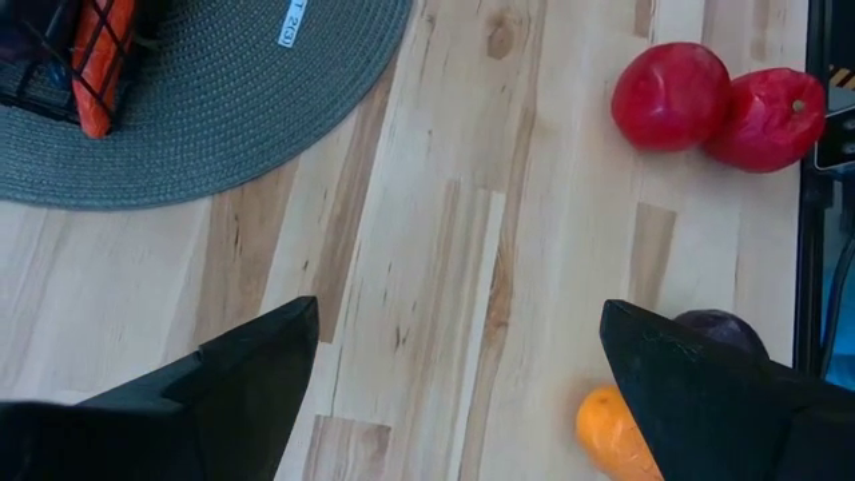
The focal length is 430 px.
The red pepper at x=770, y=131 has a depth from the camera of 26.2 cm.
On the wrist cam picture, the red pepper at x=770, y=131 is away from where the fingers aim, vertically, by 3.1 cm up.
The sideways correction needed to align the end effector with the red pepper at x=770, y=131 is 19.7 cm right.
